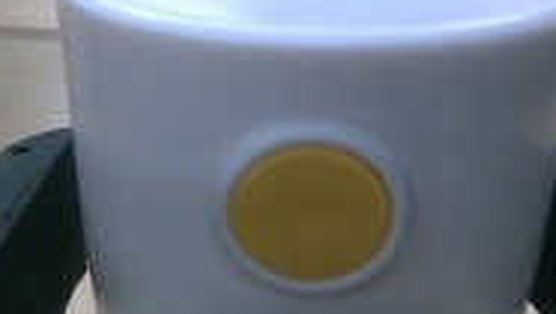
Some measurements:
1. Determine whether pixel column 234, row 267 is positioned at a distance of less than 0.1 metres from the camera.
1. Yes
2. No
1
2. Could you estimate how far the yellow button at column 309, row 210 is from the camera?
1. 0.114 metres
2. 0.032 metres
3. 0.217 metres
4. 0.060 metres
4
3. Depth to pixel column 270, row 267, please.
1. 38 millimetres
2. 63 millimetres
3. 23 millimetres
2
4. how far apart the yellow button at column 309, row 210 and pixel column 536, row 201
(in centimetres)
2.7 centimetres
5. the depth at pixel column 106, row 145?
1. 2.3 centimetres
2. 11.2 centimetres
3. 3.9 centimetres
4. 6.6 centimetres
4
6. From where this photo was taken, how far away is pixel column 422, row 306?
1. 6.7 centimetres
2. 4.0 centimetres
1
